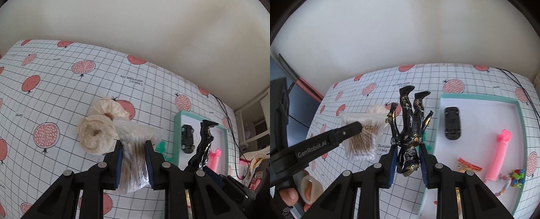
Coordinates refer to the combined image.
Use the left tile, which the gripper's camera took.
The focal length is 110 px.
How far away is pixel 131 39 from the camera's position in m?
0.37

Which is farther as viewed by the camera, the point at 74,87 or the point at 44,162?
the point at 74,87

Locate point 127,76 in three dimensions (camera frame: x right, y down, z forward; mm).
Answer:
(-22, -96, 321)

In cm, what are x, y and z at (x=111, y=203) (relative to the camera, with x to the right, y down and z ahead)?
(-4.7, 18.9, 16.8)

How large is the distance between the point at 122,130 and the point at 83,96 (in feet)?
0.63

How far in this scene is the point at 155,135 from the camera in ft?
0.45

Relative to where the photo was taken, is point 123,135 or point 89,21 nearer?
point 123,135

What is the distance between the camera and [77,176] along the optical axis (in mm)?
64

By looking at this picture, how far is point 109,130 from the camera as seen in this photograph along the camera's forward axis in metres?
0.19

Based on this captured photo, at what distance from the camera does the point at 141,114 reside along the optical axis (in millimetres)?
279

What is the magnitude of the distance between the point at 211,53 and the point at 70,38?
0.59 m

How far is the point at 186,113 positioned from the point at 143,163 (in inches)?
8.53

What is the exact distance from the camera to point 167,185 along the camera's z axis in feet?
0.20

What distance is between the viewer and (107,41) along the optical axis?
0.39 m

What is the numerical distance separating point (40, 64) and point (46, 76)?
0.08 meters

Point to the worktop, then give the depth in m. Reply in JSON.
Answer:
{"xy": [39, 90], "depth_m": 0.226}

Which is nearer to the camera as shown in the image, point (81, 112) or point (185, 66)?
point (81, 112)

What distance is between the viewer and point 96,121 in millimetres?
196
